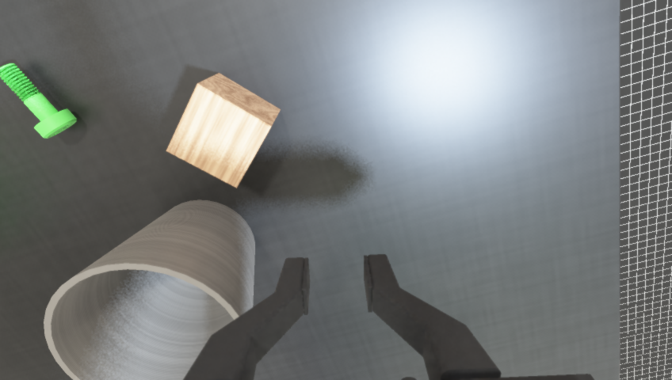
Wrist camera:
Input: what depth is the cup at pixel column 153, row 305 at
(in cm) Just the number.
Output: 23.0
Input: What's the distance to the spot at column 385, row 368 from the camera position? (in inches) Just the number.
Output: 11.9
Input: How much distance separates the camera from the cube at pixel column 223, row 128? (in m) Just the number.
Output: 0.182
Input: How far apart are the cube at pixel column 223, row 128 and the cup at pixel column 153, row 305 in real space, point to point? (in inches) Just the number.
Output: 4.9
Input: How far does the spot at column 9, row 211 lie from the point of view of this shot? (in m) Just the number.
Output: 0.241
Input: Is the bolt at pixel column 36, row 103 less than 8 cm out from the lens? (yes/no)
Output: No
